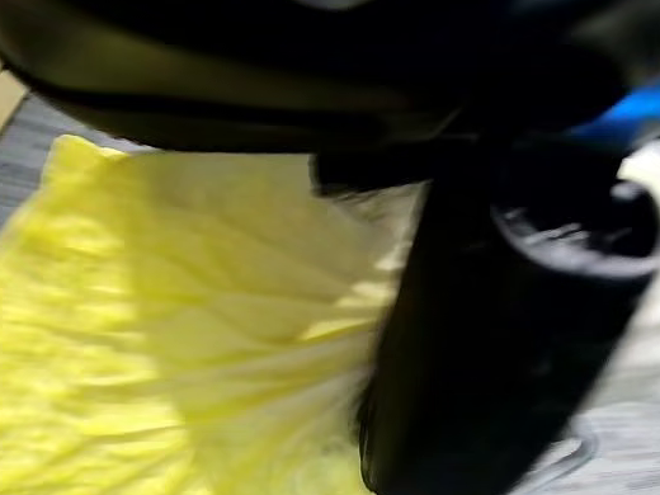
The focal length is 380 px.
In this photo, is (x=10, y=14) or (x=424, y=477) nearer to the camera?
(x=10, y=14)

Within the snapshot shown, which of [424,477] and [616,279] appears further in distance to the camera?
[424,477]

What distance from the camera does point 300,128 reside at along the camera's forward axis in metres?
0.06

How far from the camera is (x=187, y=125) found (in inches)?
2.26

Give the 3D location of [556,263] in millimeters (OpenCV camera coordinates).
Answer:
(27, 2, 46)

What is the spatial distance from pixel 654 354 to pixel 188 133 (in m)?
0.12

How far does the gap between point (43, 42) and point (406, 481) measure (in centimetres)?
8.4

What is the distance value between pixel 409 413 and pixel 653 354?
7.5cm

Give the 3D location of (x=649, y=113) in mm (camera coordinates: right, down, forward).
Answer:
(45, -19, 54)

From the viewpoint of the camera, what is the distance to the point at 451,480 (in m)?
0.07

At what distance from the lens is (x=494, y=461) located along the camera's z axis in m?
0.06

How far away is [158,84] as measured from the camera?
0.05 m

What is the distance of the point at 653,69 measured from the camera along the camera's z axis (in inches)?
1.77

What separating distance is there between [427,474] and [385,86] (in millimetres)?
64

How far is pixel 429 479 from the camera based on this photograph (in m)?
0.07

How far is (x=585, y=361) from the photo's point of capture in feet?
0.17
